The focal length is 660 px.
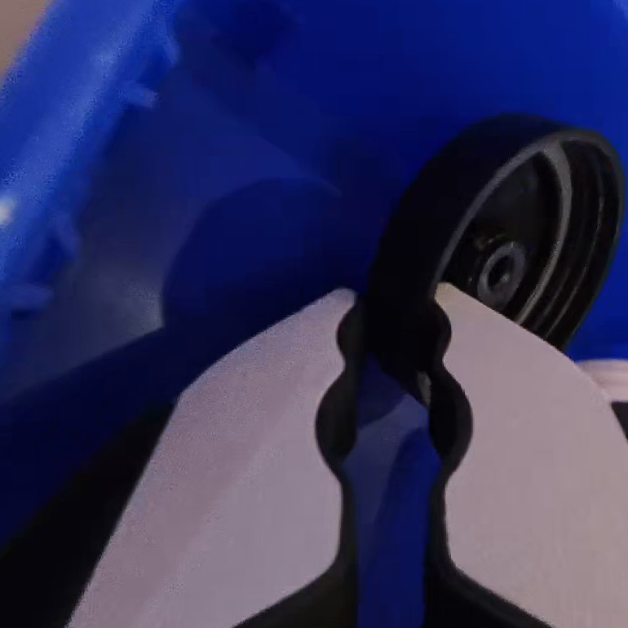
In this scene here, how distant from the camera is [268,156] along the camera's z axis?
165mm

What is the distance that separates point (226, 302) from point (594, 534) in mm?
104

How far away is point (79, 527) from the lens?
0.259 ft

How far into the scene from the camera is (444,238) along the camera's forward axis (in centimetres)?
11.2

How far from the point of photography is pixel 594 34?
0.125 m

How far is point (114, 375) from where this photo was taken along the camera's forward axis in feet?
0.466

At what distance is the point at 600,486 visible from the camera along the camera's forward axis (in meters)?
0.076

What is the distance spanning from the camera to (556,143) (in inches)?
5.00

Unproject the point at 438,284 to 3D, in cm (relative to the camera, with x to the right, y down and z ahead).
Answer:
(2.4, -0.5, 12.0)

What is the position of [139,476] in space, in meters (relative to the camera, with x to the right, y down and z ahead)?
(-0.021, 0.021, 0.085)

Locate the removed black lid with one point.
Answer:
(516,231)

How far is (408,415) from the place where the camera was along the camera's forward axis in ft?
0.592
